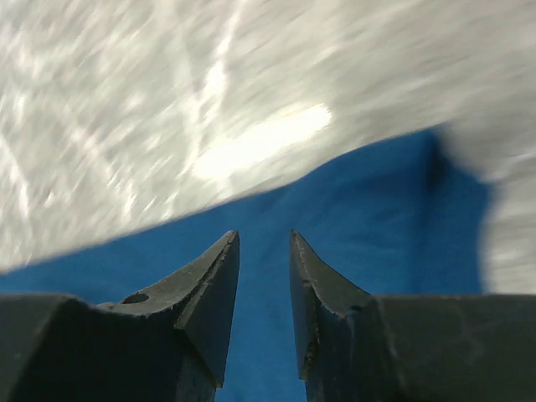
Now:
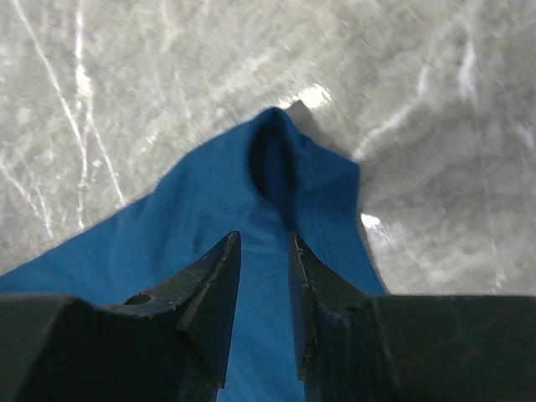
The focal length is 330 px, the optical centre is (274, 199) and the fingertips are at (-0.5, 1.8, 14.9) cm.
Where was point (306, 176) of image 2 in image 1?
[443, 190]
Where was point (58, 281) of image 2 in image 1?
[130, 267]
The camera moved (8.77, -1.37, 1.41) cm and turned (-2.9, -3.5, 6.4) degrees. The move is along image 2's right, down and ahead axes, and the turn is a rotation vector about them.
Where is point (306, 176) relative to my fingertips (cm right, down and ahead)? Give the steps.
Same point in image 1: (443, 190)
Lens distortion: small
Corrected for the turn = (443, 190) rotated by (2.9, 3.5, -6.4) degrees = (467, 152)
Shift in x = 467 − 306 = 161 px
Pixels from centre = 467 − 274 = 193 px
Depth = (focal length × move right − pixels from centre × move ahead) ÷ shift = (330 × 8.77 − 193 × 1.41) ÷ 161 = (2894.1 − 272.13) ÷ 161 = 2621.97 ÷ 161 = 16.3 cm
Right of the camera = (x − centre x) × depth ÷ focal length = (306 − 274) × 16.3 ÷ 330 = 1.6 cm
Down from the camera = (y − centre y) × depth ÷ focal length = (176 − 199) × 16.3 ÷ 330 = -1.1 cm
Offset = (right, down, depth) − fingertips = (1.6, -1.1, 16.3) − (-0.5, 1.8, 14.9) = (2.1, -2.9, 1.4) cm
Would the fingertips close on that exact spot? no
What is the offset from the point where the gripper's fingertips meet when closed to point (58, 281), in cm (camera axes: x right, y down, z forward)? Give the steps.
Same point in image 1: (130, 267)
Lens distortion: small
Corrected for the turn = (130, 267) rotated by (2.9, 3.5, -6.4) degrees = (162, 262)
Shift in x = 162 − 58 = 104 px
Pixels from centre = 162 − 274 = -112 px
Depth = (focal length × move right − pixels from centre × move ahead) ÷ shift = (330 × 8.77 − (-112) × 1.41) ÷ 104 = (2894.1 − (-157.92)) ÷ 104 = 3052.02 ÷ 104 = 29.3 cm
Right of the camera ≈ -19.5 cm
Down from the camera ≈ 7.4 cm
Offset = (right, down, depth) − fingertips = (-19.5, 7.4, 29.3) − (-0.5, 1.8, 14.9) = (-19.0, 5.6, 14.4) cm
Would the fingertips close on that exact spot? no
